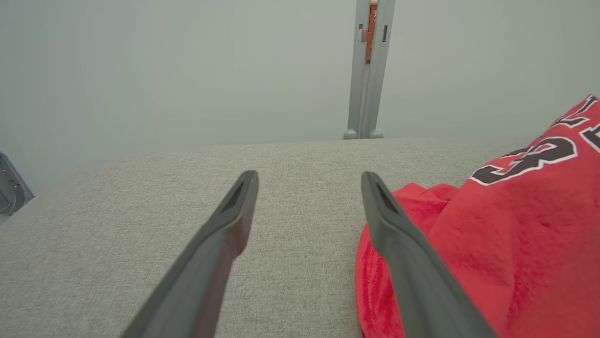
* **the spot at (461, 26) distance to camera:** 0.562 m
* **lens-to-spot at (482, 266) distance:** 0.155 m
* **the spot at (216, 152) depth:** 0.371 m
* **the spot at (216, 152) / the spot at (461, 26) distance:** 0.603 m
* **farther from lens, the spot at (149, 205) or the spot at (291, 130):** the spot at (291, 130)
